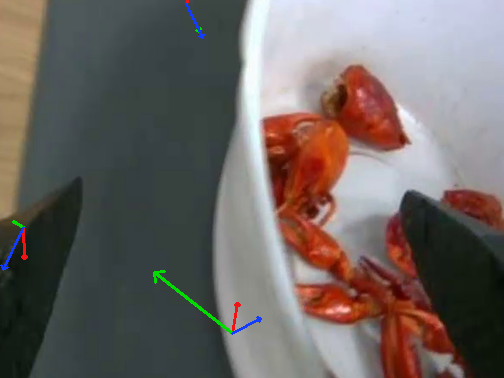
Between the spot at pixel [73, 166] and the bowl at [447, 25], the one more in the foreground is the spot at pixel [73, 166].
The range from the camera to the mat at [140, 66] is 0.229 m.
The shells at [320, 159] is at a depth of 0.208 m.
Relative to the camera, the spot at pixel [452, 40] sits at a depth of 0.226 m.
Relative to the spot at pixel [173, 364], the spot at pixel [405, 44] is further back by 0.047 m.
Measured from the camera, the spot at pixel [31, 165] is 0.186 m away.
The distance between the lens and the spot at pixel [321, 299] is 0.204 m.
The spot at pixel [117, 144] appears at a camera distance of 0.208 m.
